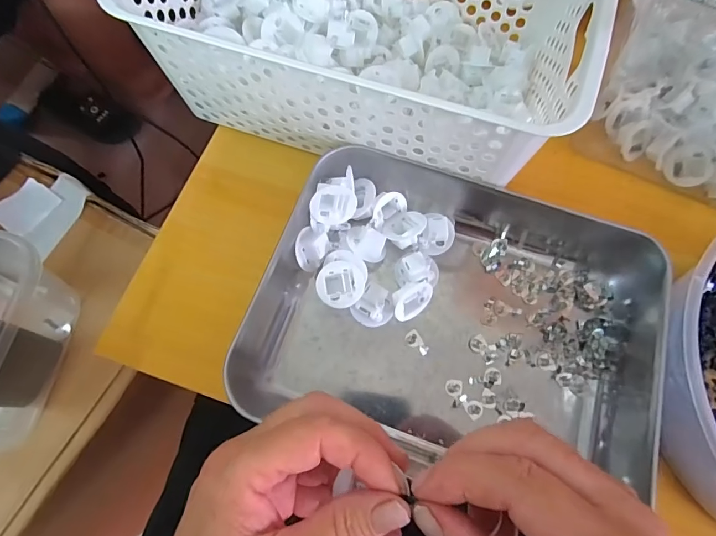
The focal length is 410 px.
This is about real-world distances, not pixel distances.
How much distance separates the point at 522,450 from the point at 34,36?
3.495 feet

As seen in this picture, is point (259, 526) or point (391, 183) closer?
point (259, 526)

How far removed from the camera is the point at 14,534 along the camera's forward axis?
0.302 m

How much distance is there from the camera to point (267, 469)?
0.160 meters

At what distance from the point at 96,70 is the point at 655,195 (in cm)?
101.6

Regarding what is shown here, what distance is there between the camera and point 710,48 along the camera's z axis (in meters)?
0.325

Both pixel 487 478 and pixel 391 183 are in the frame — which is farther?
pixel 391 183

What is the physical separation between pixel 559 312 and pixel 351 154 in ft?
0.632

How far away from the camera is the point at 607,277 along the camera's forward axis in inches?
11.96

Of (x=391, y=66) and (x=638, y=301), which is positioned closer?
(x=638, y=301)

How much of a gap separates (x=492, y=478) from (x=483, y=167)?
198mm

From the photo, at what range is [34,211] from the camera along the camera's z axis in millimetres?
387

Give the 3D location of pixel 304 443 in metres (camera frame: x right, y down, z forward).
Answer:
(-0.022, 0.070, 0.164)

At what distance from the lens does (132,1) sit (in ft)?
0.899

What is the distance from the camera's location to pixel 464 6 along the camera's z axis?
1.217 feet

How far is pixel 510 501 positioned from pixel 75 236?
41.4 cm

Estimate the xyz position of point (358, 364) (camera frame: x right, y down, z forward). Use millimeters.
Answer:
(1, 68, 291)

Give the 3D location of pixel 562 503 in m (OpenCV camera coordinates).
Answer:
(0.068, 0.078, 0.136)

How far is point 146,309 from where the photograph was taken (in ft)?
0.981

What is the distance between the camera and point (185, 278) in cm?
32.0

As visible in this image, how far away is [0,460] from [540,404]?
0.407 meters

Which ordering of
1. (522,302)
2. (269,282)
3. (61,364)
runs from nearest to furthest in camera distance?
(269,282), (522,302), (61,364)

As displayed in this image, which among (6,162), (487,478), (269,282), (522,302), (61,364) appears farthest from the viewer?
(6,162)
